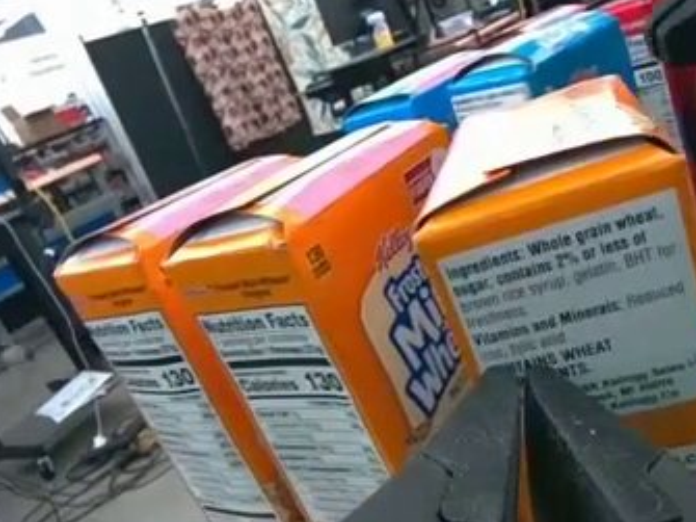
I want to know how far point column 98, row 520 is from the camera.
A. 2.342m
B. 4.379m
A
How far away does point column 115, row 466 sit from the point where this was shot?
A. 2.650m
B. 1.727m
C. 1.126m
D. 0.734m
A
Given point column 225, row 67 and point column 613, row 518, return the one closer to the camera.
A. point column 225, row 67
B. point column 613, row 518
B
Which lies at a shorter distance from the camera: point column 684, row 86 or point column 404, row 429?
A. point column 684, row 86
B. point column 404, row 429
B
